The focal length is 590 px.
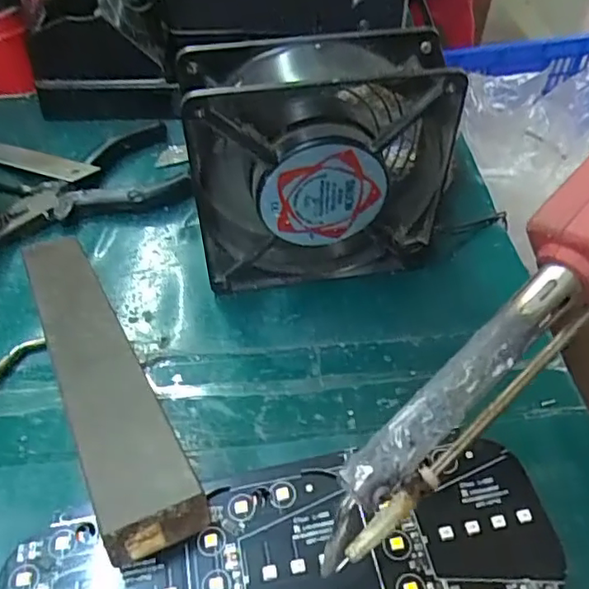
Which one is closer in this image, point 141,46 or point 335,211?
point 335,211

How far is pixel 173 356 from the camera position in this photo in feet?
0.97

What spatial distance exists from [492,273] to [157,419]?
0.714 ft

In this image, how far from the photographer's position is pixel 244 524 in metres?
0.18

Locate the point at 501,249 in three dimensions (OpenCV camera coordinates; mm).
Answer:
(121, -26, 347)

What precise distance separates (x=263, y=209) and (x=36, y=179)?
17.1cm

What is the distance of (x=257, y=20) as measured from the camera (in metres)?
0.43

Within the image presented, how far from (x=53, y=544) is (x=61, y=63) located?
0.32 meters

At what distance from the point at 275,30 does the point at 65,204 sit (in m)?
0.21

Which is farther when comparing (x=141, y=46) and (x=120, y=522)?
(x=141, y=46)

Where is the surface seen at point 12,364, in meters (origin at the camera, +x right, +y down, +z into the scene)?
(-0.138, 0.034, 0.290)

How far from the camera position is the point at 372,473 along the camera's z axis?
0.482 feet

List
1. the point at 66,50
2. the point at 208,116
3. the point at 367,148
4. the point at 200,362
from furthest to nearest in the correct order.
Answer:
1. the point at 66,50
2. the point at 200,362
3. the point at 367,148
4. the point at 208,116

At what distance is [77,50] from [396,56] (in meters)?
0.22

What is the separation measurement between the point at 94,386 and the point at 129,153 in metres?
0.22

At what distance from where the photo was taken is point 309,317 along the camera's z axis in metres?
0.31

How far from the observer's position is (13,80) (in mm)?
422

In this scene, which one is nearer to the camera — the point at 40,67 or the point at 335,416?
the point at 335,416

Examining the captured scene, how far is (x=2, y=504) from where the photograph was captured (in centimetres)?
24.7

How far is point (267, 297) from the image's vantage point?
320 millimetres

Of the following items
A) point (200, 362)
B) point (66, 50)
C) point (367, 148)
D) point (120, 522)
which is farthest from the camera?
point (66, 50)

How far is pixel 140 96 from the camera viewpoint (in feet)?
1.35

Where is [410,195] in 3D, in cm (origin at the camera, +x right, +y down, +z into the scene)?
(6.3, -5.4, 32.0)
